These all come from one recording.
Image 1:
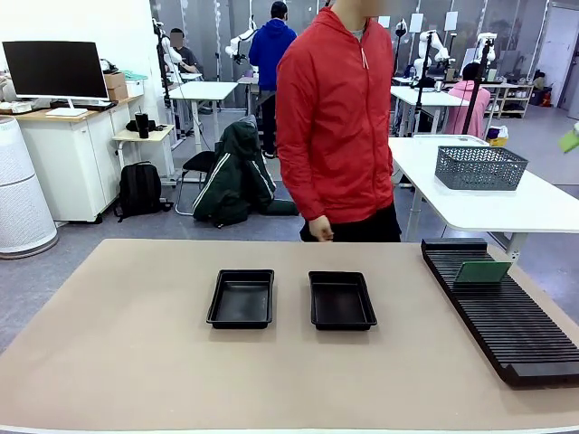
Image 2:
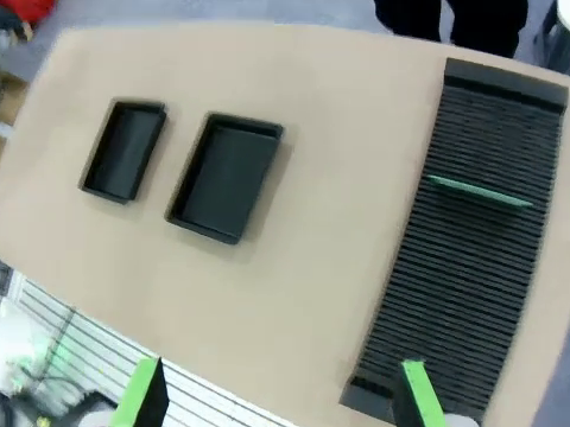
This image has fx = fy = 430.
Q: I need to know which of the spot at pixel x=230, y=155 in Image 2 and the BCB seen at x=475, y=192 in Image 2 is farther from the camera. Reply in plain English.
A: The spot at pixel x=230, y=155 in Image 2, I'd say.
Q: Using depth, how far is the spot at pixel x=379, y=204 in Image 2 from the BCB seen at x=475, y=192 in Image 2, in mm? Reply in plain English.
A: Around 132 mm.
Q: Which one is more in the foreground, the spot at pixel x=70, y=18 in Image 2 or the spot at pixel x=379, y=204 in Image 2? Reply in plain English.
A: the spot at pixel x=379, y=204 in Image 2
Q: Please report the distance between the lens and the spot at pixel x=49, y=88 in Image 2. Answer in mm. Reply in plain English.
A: 896 mm or so.
